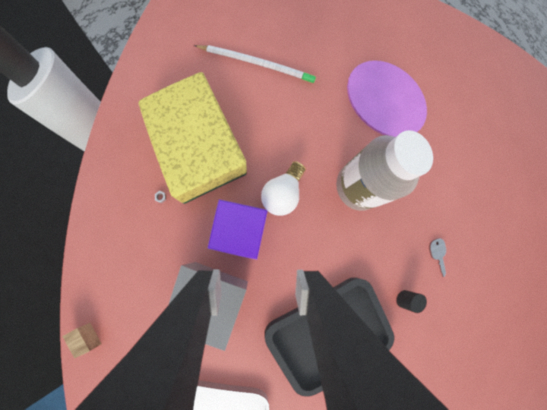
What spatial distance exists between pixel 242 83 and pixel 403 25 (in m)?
0.249

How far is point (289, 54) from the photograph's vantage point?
10.72 inches

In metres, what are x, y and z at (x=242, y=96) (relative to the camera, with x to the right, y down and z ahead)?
(-0.031, -0.109, 0.260)

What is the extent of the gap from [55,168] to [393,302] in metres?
0.744

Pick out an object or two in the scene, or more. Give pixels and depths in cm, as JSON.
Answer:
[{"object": "bulb", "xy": [283, 190], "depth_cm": 21.5}, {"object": "nut", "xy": [157, 195], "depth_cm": 23.6}, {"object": "cap", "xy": [411, 301], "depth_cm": 21.2}, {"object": "tray", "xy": [297, 340], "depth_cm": 22.5}, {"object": "sponge", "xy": [191, 139], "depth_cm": 21.3}, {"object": "bottle", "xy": [384, 170], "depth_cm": 17.1}]

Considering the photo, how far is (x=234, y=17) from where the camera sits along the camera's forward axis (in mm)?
277

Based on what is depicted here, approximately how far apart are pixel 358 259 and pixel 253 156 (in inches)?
5.37

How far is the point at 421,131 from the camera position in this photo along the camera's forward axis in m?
0.270

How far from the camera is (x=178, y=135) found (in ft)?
0.698

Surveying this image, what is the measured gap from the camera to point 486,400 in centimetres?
22.4

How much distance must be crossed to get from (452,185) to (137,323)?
35.7 cm

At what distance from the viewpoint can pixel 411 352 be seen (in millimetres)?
231

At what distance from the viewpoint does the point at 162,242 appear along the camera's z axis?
233mm

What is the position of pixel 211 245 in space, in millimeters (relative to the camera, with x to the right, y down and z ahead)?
(-46, 30, 199)

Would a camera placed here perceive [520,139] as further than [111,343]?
Yes

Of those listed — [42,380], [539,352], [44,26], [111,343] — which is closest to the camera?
[111,343]

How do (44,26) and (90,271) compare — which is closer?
(90,271)

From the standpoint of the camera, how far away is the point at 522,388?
0.228 meters
